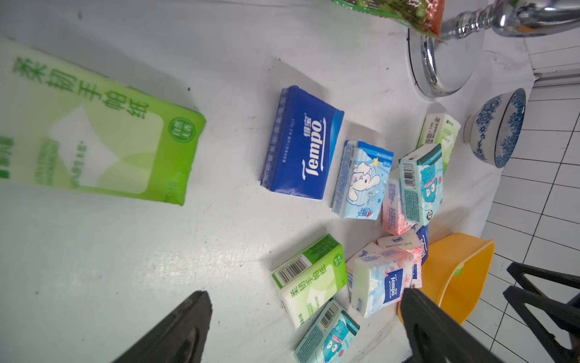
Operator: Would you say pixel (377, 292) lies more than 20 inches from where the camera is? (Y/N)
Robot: N
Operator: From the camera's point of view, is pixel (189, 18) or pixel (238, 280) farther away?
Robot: Pixel (238, 280)
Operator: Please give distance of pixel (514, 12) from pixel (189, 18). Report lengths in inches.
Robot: Around 11.7 inches
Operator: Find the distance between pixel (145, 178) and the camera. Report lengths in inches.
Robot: Around 4.1 inches
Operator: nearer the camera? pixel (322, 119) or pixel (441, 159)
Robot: Pixel (322, 119)
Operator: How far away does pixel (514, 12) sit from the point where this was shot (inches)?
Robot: Around 7.9 inches
